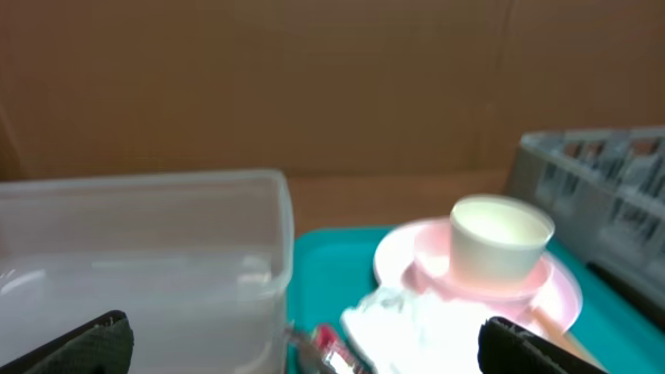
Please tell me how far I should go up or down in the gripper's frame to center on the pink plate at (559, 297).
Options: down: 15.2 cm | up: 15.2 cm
down: 15.2 cm
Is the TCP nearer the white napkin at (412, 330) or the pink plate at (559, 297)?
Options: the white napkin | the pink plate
the white napkin
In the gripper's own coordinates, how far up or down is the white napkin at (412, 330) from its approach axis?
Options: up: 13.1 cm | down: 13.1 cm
down: 13.1 cm
